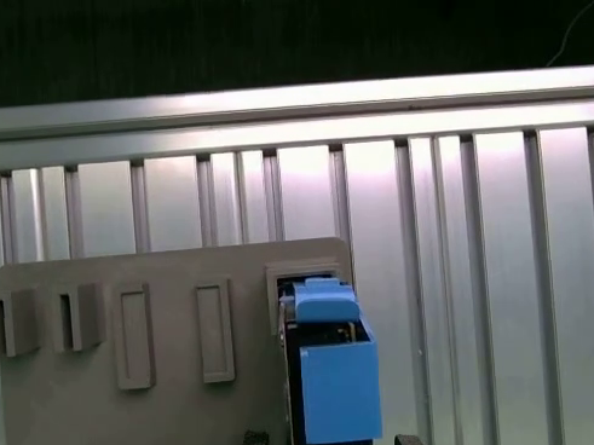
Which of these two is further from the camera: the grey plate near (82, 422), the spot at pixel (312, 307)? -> the grey plate near (82, 422)
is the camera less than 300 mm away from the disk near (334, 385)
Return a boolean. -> true
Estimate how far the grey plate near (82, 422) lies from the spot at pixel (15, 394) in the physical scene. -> approximately 43 mm
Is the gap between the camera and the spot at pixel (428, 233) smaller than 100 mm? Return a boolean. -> false
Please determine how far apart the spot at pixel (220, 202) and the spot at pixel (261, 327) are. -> approximately 77 mm
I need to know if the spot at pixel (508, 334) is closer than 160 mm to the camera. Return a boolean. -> false
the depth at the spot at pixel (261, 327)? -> approximately 273 mm
